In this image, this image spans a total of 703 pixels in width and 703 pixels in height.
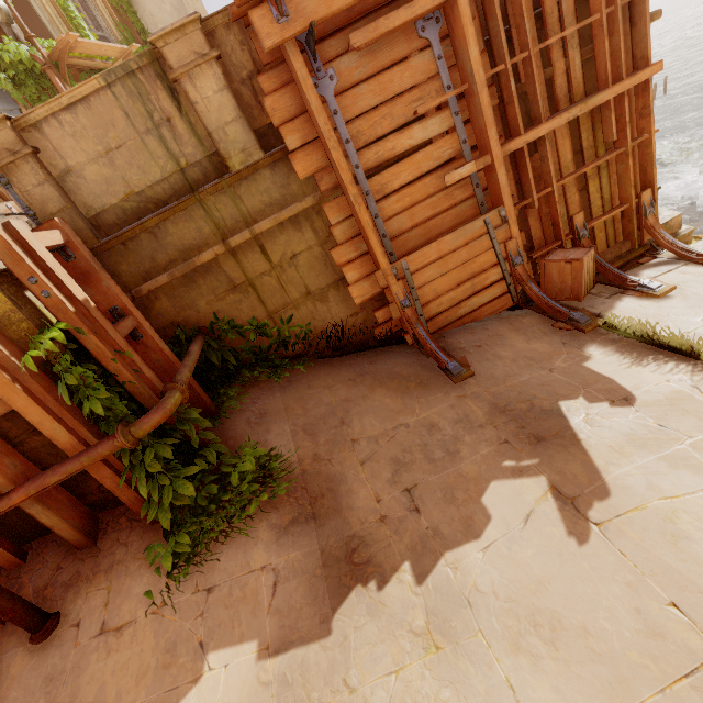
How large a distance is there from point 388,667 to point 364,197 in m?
4.94

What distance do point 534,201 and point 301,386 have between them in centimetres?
443

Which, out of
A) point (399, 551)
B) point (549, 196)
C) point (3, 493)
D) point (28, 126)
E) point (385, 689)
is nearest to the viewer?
point (385, 689)

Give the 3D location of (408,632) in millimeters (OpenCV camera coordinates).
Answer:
(395, 1959, 2453)

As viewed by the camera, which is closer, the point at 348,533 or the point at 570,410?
the point at 348,533

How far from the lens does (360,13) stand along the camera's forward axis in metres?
4.11

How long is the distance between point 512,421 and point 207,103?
504 centimetres

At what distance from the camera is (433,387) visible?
451cm

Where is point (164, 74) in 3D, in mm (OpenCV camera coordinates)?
(-2185, -3236, 4102)

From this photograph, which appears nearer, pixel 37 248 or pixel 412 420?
pixel 37 248

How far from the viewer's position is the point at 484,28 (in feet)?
15.3

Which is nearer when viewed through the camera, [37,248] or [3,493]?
[37,248]

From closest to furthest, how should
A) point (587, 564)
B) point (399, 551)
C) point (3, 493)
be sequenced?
point (587, 564), point (399, 551), point (3, 493)

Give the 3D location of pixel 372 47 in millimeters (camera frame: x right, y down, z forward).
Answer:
(259, -3679, 4258)

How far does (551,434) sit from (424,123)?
13.7 ft

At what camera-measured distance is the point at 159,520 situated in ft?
11.2

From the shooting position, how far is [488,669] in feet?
7.22

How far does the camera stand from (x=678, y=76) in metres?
32.8

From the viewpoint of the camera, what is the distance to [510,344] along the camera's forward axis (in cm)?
487

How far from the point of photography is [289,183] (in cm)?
473

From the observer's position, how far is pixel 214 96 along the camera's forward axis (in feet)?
13.8

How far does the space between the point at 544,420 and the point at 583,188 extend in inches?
176

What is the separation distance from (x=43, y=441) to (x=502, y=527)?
425 cm
